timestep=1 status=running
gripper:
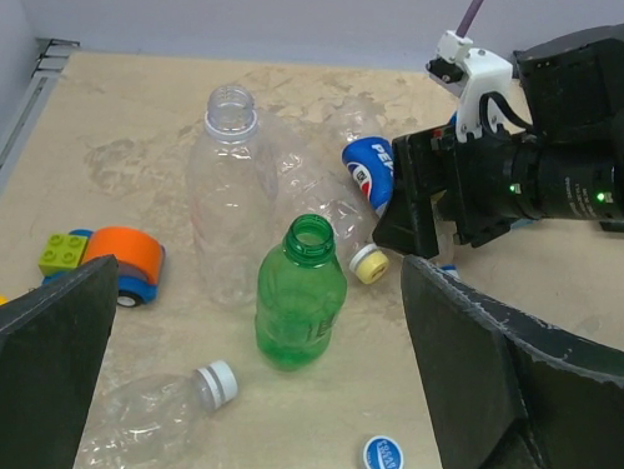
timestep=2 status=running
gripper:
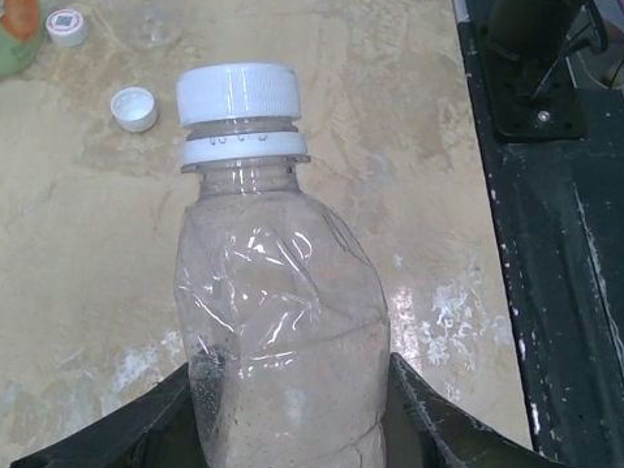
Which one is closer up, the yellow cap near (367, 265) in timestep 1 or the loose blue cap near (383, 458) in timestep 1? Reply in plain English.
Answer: I'd say the loose blue cap.
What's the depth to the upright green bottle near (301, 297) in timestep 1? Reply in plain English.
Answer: It's roughly 30.6 centimeters from the lens.
